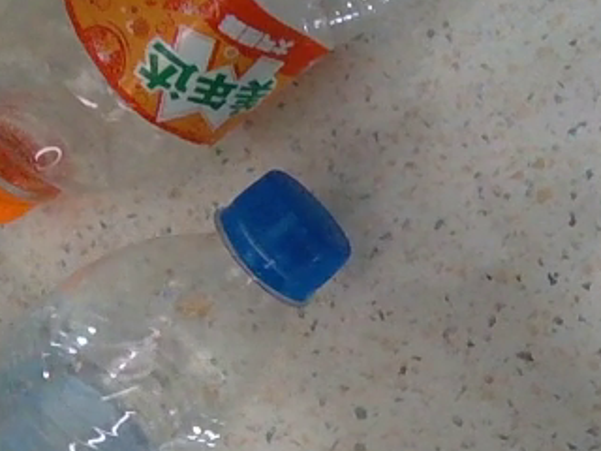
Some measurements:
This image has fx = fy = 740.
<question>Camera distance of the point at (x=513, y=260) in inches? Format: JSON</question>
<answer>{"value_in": 7.8}</answer>
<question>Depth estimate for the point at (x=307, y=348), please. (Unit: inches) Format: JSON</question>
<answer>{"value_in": 8.5}</answer>
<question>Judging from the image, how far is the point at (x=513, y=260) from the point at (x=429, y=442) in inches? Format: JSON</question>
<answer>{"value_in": 2.3}</answer>
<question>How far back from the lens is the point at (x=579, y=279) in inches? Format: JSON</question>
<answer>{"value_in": 7.6}</answer>
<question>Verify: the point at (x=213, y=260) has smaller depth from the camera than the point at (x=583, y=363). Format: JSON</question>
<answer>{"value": false}</answer>
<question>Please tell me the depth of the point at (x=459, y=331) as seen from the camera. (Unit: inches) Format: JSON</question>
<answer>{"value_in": 8.0}</answer>
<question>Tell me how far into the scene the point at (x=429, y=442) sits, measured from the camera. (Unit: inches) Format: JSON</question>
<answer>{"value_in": 8.1}</answer>
